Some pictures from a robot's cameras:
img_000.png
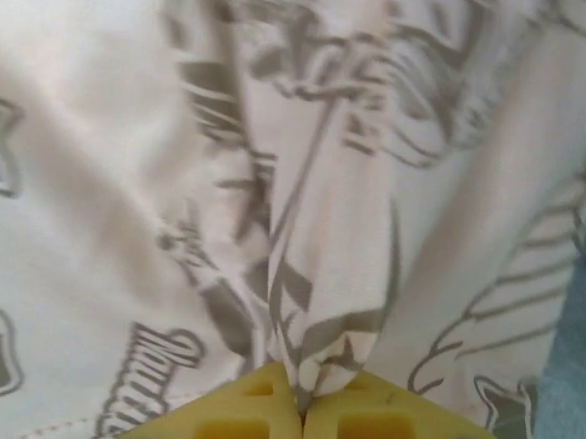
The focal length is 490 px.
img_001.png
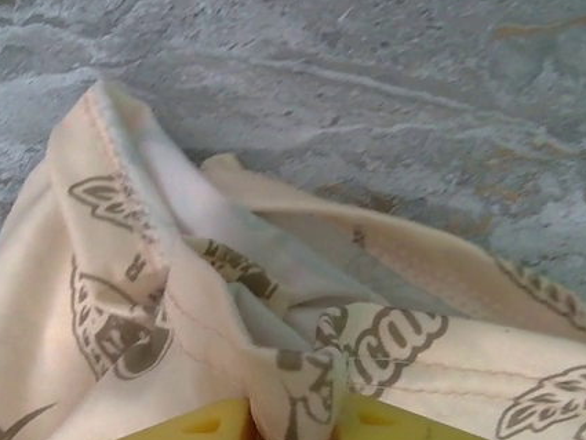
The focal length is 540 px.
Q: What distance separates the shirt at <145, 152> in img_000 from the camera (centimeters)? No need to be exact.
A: 11cm
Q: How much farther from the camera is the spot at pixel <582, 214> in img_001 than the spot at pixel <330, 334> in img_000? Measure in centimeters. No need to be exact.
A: 5cm
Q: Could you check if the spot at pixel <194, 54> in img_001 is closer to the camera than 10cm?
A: no
